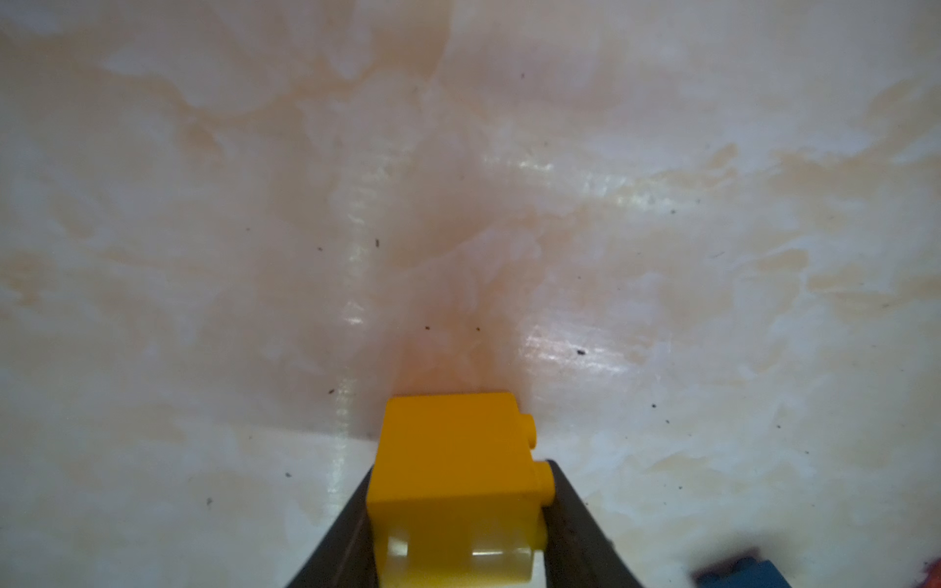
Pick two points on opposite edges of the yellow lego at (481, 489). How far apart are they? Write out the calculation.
Real size ≈ 4.3 cm
Endpoints: (367, 494), (553, 486)
Size in the image = √((553 − 367)² + (494 − 486)²) = 186 px
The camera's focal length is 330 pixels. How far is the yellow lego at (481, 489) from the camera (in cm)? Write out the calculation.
Distance = focal length × real size / size in the image = 330 × 4.3 / 186 = 7.6 cm
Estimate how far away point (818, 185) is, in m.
0.084
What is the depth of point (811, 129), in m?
0.079
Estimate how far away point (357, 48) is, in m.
0.070
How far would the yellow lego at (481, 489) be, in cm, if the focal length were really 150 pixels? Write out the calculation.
Distance = focal length × real size / size in the image = 150 × 4.3 / 186 = 3.5 cm
